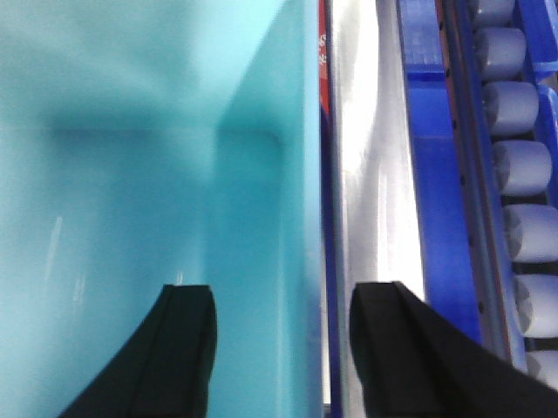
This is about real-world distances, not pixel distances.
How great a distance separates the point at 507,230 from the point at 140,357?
8.06 inches

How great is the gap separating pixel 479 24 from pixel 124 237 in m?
0.243

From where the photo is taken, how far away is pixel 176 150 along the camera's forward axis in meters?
0.235

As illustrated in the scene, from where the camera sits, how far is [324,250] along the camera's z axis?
0.691 ft

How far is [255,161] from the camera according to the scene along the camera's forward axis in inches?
9.19

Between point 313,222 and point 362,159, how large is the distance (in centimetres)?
8.8

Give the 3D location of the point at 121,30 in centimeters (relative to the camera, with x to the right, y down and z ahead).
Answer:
(-7.3, -7.7, 20.3)

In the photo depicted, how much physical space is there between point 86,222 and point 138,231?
1.05 inches

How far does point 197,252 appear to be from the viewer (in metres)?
0.215

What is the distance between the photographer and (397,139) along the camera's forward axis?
20.8 centimetres

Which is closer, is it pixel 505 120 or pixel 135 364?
pixel 135 364

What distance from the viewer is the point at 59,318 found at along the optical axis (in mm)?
210

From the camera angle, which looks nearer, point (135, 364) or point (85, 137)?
point (135, 364)

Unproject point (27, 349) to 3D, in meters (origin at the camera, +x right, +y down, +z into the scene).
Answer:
(-0.119, 0.073, 0.207)

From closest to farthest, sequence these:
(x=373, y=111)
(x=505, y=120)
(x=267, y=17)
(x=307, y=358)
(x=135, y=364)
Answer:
1. (x=135, y=364)
2. (x=307, y=358)
3. (x=267, y=17)
4. (x=373, y=111)
5. (x=505, y=120)

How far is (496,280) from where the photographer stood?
0.224m

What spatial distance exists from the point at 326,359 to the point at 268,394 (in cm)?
3.6

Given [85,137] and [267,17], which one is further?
[85,137]

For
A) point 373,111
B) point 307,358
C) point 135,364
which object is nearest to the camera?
point 135,364

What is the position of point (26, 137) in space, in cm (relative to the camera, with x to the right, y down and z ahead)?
(-13.7, -3.2, 23.6)

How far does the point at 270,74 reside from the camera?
8.29 inches

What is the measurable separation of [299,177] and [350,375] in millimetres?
112

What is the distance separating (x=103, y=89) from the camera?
8.97 inches
